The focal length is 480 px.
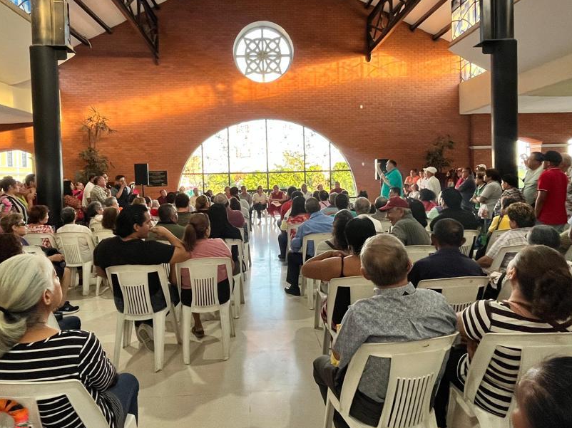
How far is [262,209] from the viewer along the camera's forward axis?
12935 mm

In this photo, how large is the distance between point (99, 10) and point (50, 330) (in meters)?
12.3

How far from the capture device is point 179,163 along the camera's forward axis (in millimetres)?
13342

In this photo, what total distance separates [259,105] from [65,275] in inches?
439

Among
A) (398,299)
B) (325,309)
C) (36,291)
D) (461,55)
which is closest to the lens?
(36,291)

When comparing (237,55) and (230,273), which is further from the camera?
(237,55)

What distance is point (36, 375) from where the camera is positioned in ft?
4.68

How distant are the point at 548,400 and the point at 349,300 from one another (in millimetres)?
1994

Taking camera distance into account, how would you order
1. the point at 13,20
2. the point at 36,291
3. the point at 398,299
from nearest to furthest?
1. the point at 36,291
2. the point at 398,299
3. the point at 13,20

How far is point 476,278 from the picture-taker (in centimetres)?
256

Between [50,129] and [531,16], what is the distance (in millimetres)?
7760

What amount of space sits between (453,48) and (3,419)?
11.3m

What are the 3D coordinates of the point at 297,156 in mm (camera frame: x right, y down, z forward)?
(332, -1723, 13943)

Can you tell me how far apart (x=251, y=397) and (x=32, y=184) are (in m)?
5.39

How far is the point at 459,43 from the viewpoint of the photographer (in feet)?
33.9

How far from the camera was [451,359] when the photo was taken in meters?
2.22

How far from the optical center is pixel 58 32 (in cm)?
545

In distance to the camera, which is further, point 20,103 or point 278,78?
point 278,78

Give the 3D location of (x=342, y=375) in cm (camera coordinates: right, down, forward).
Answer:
(22, 62, 189)

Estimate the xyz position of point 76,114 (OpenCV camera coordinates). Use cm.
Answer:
(-586, -280, 1295)

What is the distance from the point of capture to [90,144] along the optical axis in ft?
42.5

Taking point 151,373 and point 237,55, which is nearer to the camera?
point 151,373

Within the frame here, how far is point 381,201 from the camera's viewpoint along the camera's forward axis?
19.1 feet
